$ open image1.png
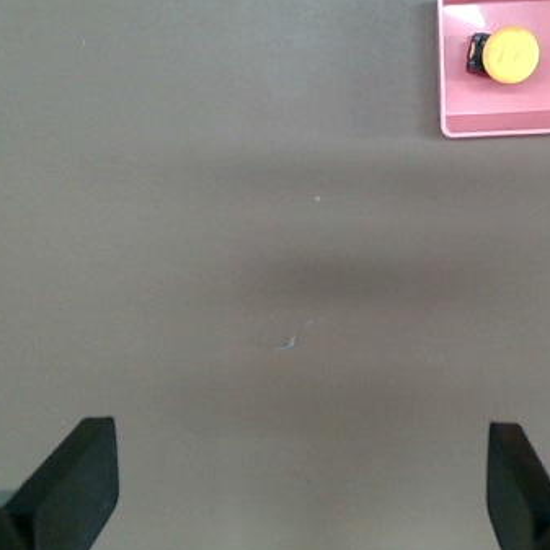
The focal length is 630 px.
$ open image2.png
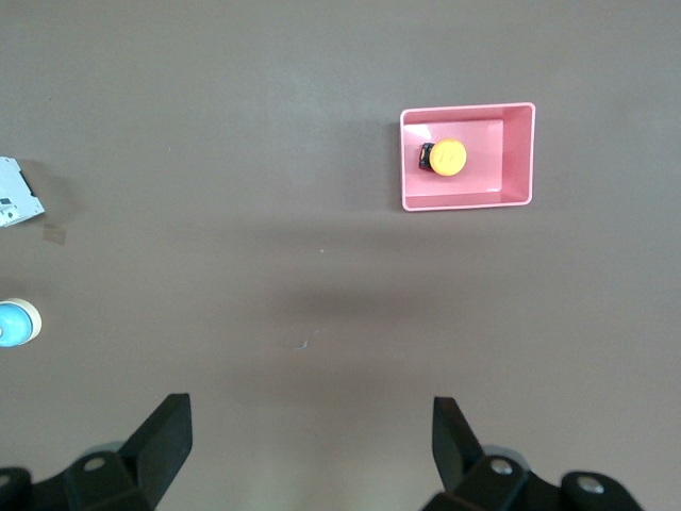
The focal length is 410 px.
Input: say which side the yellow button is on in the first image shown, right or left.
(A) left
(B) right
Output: B
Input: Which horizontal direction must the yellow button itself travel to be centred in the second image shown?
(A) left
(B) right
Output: A
